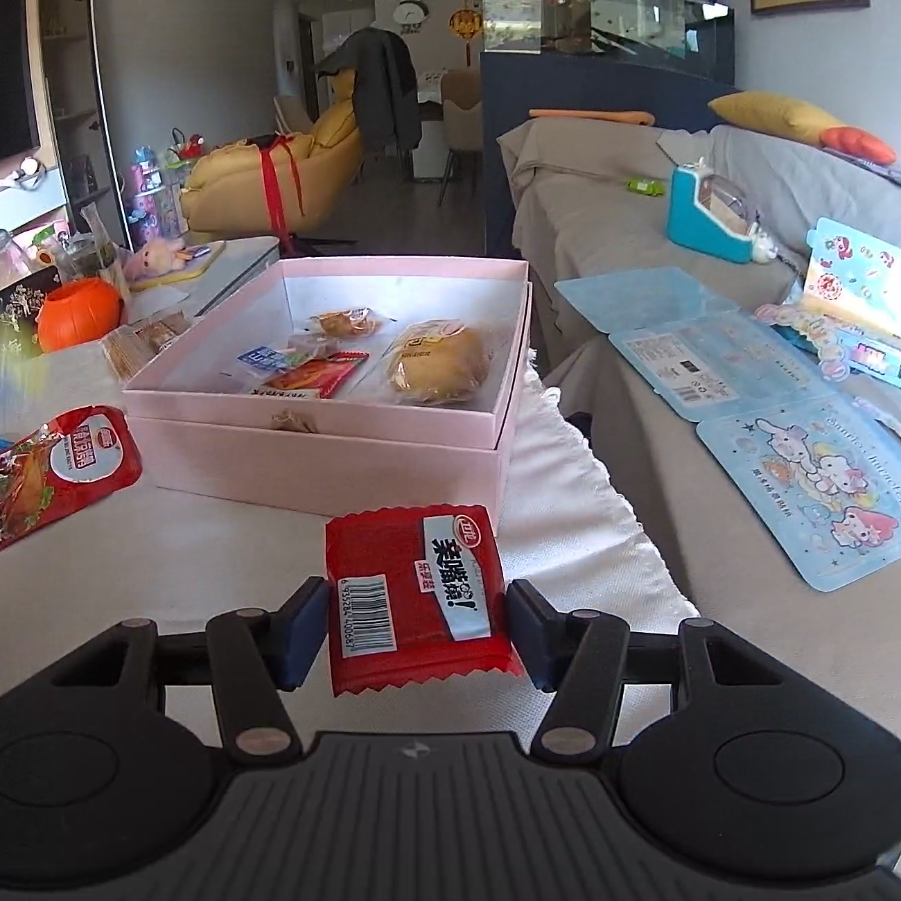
<question>Of the red snack packet seen at (x=409, y=569) or the blue-white packet seen at (x=264, y=359), which would a right-moving sweep hit last?</question>
<answer>the red snack packet</answer>
<question>If depth is the z coordinate along the optical axis, pointing away from the lens, is the depth of the wrapped bun higher than that of the red snack packet seen at (x=409, y=569)?</question>
<answer>yes</answer>
<question>Of the wrapped bun and the red snack packet seen at (x=409, y=569), is the red snack packet seen at (x=409, y=569) the one that isn't nearer the camera?</question>
<answer>no</answer>
<question>Which direction should a lid resting on the red snack packet seen at (x=409, y=569) be shifted in the image to cover the blue-white packet seen at (x=264, y=359) instead, right or left?</question>
<answer>left</answer>
<question>If you spun the picture half a turn, which of the wrapped bun or the red snack packet seen at (x=409, y=569) would sit lower in the frame?</question>
<answer>the wrapped bun</answer>
